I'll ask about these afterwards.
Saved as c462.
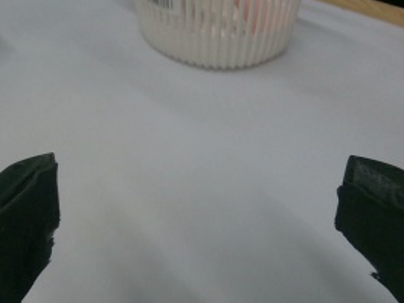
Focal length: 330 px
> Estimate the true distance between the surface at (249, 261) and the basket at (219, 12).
171 millimetres.
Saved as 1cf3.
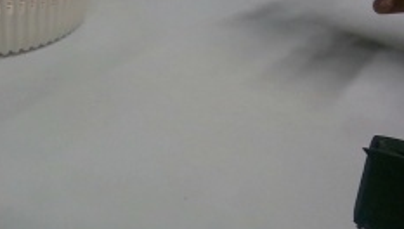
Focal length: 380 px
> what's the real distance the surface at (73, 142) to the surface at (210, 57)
148 millimetres.
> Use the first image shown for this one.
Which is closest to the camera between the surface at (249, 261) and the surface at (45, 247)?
The surface at (45, 247).
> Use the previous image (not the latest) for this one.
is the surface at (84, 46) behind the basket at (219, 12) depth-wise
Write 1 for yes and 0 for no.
1
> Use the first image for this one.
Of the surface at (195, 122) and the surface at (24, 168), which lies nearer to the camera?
The surface at (24, 168).
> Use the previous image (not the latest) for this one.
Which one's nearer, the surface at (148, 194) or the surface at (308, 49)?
The surface at (148, 194).
